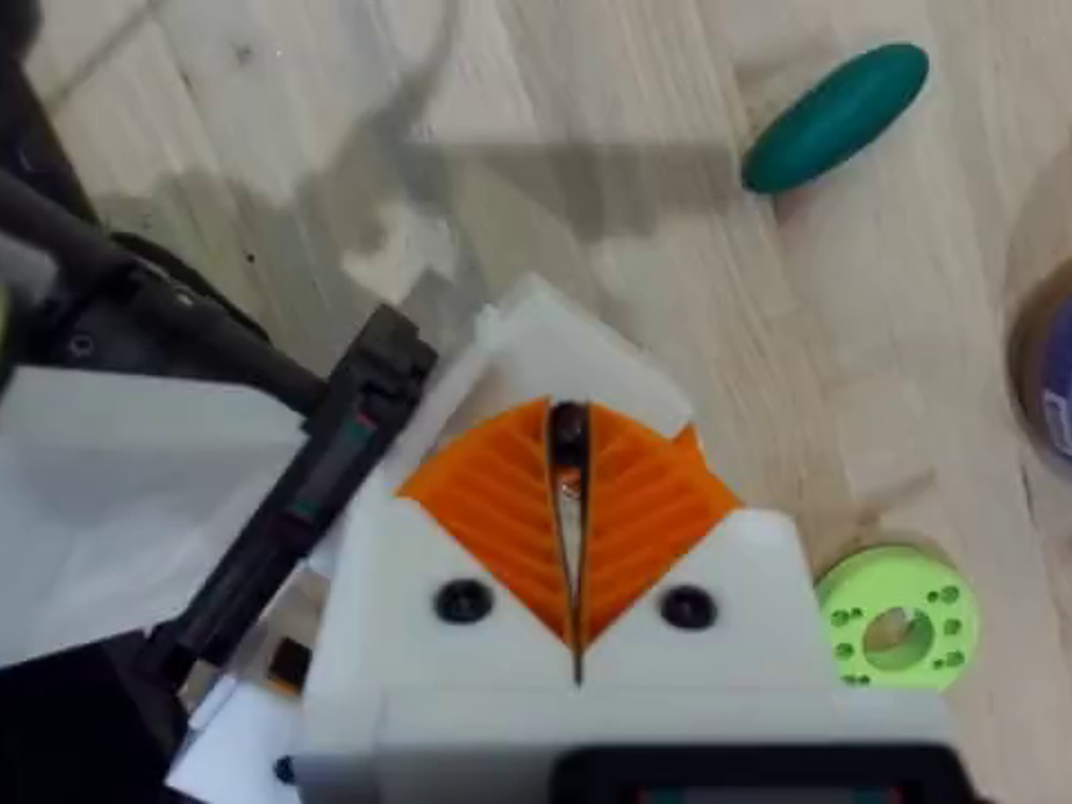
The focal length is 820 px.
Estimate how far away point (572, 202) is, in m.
0.37
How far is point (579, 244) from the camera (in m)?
0.38
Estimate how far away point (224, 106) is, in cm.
35.2
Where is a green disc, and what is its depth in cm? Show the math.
Pixel: (849, 108)
Endpoints: (810, 89), (859, 148)
Apparent size = √((859 - 810)² + (148 - 89)²) = 77 px
Actual size ≈ 3.3 cm
Depth = focal length × actual size / apparent size = 820 × 3.3 / 77 = 35.1 cm
